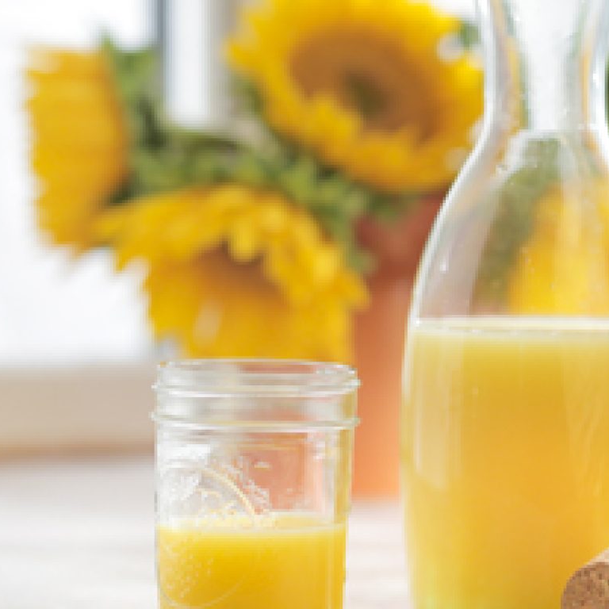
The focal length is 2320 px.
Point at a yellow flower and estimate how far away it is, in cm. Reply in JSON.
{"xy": [238, 273], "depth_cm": 114.4}
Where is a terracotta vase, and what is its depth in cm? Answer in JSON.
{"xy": [386, 347], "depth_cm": 118.2}
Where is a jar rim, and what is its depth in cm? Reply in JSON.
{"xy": [254, 377], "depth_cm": 85.2}
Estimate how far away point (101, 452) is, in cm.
138.2
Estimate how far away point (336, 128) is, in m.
1.120
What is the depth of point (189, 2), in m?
1.397
